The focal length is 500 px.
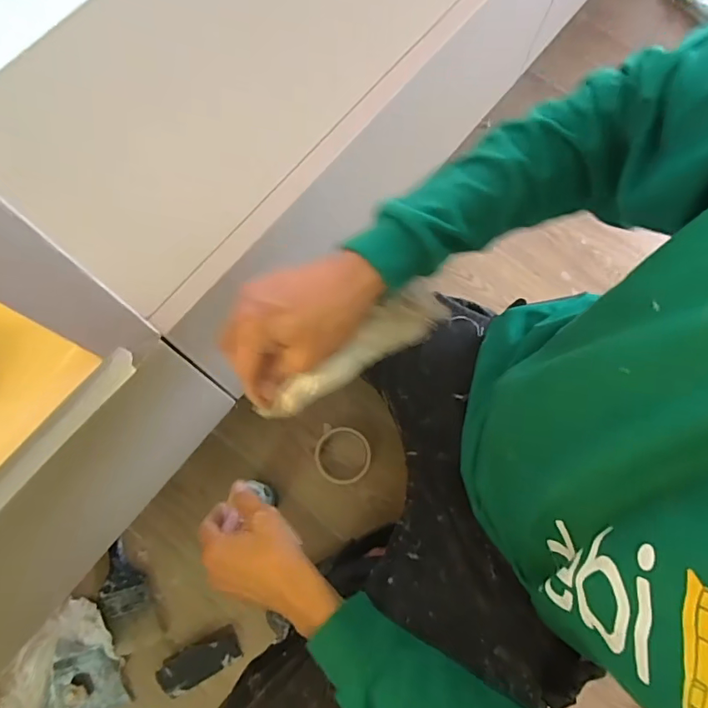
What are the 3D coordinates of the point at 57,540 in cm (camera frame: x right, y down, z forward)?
(-38.1, 23.9, 63.5)

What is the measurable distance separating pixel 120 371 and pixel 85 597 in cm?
61.5

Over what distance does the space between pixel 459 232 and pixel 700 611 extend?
244 millimetres

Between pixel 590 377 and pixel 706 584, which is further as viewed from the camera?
pixel 590 377

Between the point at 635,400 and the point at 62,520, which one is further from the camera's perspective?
the point at 62,520

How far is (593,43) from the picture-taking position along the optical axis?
1.138m

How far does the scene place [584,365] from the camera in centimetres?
33.9

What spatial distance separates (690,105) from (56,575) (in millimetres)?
782

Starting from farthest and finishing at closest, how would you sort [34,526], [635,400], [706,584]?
[34,526] > [635,400] > [706,584]

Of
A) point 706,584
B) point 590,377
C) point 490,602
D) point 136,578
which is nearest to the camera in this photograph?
point 706,584

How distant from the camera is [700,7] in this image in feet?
3.741

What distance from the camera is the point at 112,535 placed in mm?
653

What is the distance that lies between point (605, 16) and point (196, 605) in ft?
4.888

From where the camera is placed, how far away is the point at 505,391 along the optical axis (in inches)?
18.69

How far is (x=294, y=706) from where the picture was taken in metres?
0.395

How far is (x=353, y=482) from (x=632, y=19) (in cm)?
122.0

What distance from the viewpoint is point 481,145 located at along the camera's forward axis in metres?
0.364

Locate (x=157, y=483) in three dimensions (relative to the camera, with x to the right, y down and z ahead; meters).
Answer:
(-0.272, 0.179, 0.684)

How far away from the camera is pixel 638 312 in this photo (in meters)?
0.305

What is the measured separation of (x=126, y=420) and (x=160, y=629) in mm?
352

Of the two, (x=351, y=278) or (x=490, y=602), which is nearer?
(x=351, y=278)

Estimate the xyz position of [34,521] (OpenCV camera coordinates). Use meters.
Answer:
(-0.416, 0.217, 0.645)

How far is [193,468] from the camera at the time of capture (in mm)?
830
